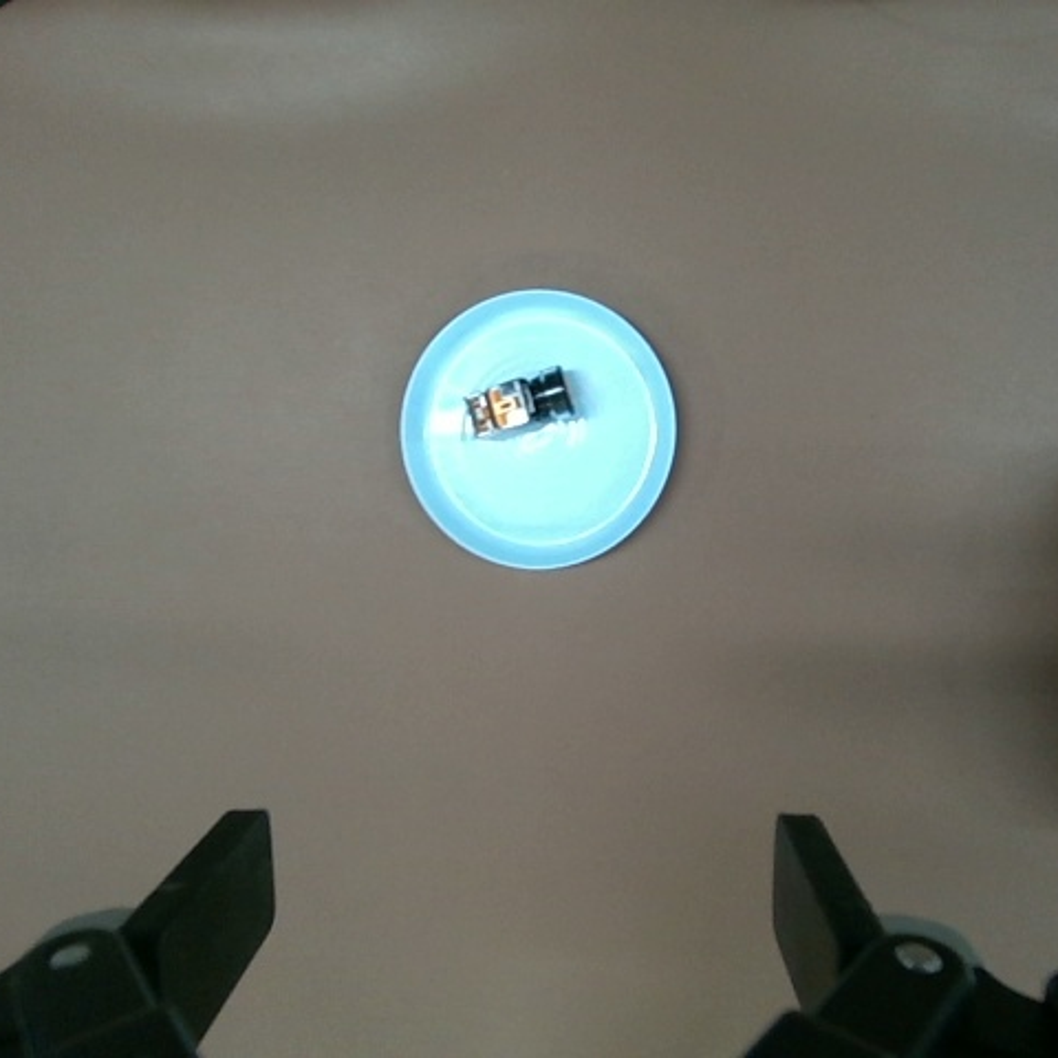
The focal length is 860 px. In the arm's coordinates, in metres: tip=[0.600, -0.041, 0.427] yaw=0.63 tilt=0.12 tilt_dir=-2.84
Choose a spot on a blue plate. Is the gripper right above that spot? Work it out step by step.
Blue plate: pixel (549, 497)
Where the gripper would land: (636, 598)
Error right in the picture ~ -0.058 m
Error up in the picture ~ 0.070 m
Picture right, in the arm's axes = (cos(yaw), sin(yaw)) = (cos(0.63), sin(0.63)) = (0.808, 0.589)
Picture up, in the arm's axes = (-sin(yaw), cos(yaw)) = (-0.589, 0.808)
Move = error right * picture right + error up * picture up = -0.058 * (0.808, 0.589) + 0.070 * (-0.589, 0.808) = (-0.088, 0.022) m
Goal = tip + move = (0.600, -0.041) + (-0.088, 0.022) = (0.512, -0.019) m
Length of the move = sqrt((-0.088)**2 + 0.022**2) = 0.091 m
Lined up (within 0.02 m)? 0.091 >= 0.02, so no
